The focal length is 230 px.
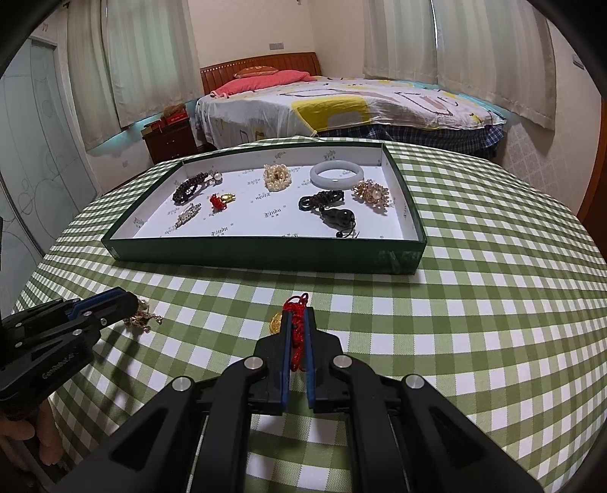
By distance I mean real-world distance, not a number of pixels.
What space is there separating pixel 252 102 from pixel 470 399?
0.84 metres

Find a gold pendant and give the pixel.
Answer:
[276,321]

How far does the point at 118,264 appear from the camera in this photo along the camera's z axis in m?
0.22

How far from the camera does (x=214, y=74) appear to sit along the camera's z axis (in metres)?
1.69

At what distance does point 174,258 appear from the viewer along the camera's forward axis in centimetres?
20.0

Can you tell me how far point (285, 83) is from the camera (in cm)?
165.3

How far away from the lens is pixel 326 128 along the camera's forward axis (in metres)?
0.50

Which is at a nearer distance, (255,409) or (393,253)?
(255,409)

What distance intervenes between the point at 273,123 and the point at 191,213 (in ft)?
1.40

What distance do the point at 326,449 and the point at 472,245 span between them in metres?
0.21

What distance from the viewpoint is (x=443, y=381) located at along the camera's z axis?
0.10m

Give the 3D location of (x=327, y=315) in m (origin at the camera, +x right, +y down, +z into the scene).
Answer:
(0.021, 0.037, 0.152)

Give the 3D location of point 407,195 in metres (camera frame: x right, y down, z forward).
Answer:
(0.099, -0.057, 0.184)

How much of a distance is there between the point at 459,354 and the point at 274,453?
127mm

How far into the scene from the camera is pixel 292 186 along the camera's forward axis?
0.918 feet

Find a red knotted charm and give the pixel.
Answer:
(298, 303)

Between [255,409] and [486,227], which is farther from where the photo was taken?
[486,227]

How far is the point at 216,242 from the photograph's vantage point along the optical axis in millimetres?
171

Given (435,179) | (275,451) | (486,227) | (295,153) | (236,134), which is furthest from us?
(236,134)
